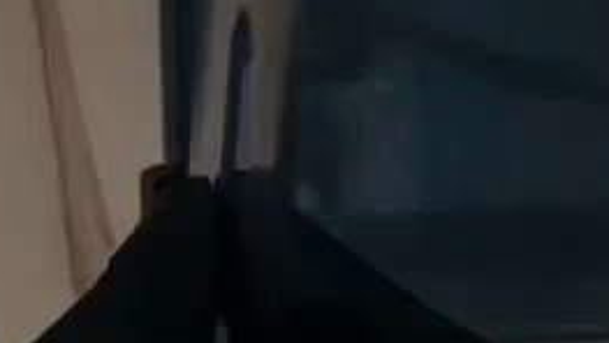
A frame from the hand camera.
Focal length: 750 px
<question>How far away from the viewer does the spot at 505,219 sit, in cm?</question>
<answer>The distance from the camera to the spot at 505,219 comes out to 23.2 cm.</answer>
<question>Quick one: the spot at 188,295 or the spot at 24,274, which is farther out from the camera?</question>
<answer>In this photo, of the spot at 24,274 and the spot at 188,295, the more distant one is the spot at 24,274.</answer>
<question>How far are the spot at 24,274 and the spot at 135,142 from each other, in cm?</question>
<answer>The spot at 24,274 and the spot at 135,142 sit about 7.6 cm from each other.</answer>
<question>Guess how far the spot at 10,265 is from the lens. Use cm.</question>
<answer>The spot at 10,265 has a depth from the camera of 29.7 cm.</answer>
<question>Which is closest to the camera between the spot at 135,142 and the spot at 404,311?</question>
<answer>Of the spot at 135,142 and the spot at 404,311, the lower depth value goes to the spot at 404,311.</answer>
